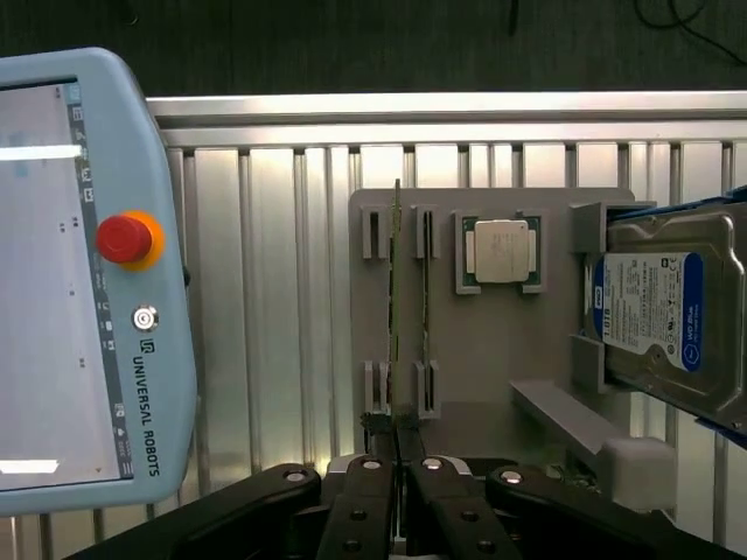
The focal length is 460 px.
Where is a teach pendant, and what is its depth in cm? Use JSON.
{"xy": [69, 280], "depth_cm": 29.6}
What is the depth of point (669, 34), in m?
1.21
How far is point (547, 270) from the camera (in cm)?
33.5
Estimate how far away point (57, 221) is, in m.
0.29
